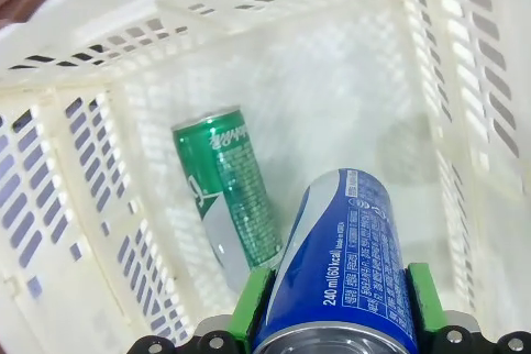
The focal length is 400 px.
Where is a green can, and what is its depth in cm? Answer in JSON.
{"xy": [214, 147], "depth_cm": 24.9}
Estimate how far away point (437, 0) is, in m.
0.183
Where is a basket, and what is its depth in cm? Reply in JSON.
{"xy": [410, 43], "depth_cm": 27.0}
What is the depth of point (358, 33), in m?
0.271
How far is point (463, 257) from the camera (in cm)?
27.4
